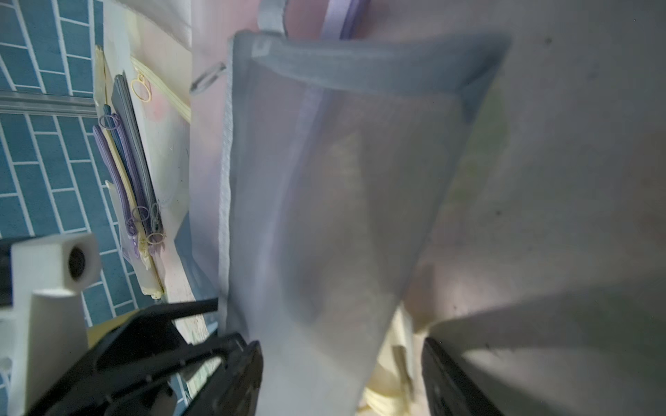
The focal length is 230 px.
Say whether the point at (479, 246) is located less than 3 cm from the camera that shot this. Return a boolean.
False
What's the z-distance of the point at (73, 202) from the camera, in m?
About 0.548 m.
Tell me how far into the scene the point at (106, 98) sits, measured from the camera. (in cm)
About 43.6 cm.
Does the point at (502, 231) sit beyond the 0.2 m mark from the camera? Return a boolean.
False
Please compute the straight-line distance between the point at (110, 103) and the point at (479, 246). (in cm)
About 62.0 cm.
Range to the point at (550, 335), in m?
About 0.068 m.
